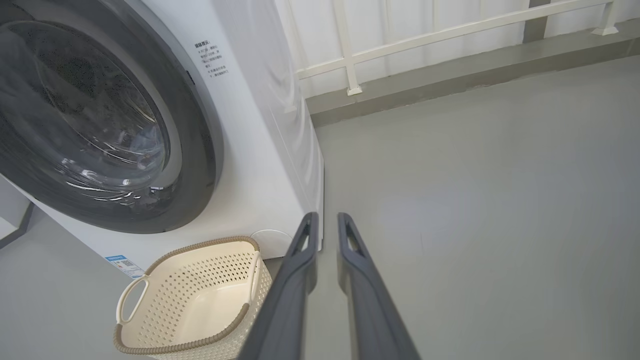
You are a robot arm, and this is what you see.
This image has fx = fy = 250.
Input: The surface at (x=555, y=32) is how far from the camera? A rough figure will do. Say it as you would aloud.
Output: One thousand sixty-three millimetres.
Input: How far is the surface at (x=421, y=92) from the surface at (x=461, y=141)? A rough figure will do. Say it as you would aloud.
Output: Three hundred fifty-one millimetres.
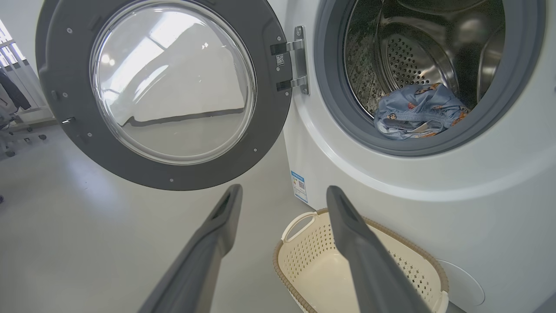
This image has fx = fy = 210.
Input: The surface at (x=280, y=298) is how far from the camera? A rough figure will do. Say it as you would aloud.
Output: Four hundred sixty-eight millimetres.
Input: How far is the surface at (x=190, y=104) from the surface at (x=291, y=202)? A rough figure will do. Say it as you would aloud.
Output: Four hundred seventy millimetres.
